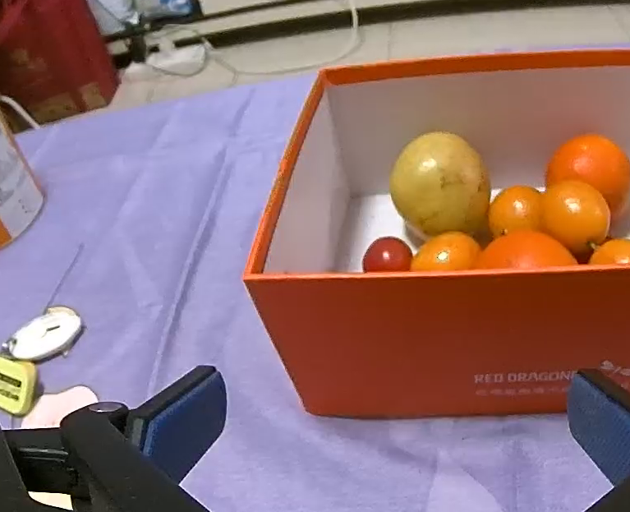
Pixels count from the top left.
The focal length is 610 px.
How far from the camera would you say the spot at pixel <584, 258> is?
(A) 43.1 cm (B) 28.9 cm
B
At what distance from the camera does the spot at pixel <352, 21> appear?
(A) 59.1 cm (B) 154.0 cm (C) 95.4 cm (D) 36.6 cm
B
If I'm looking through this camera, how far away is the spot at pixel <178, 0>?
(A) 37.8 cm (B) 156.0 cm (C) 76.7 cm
B
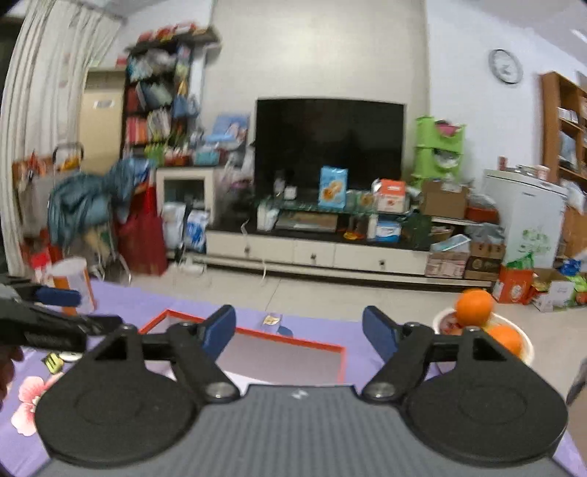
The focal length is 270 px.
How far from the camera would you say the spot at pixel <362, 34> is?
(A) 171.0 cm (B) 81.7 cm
A
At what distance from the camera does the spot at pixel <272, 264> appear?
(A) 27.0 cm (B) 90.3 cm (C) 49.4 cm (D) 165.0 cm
D
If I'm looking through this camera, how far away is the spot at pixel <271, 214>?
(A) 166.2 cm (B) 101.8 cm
A
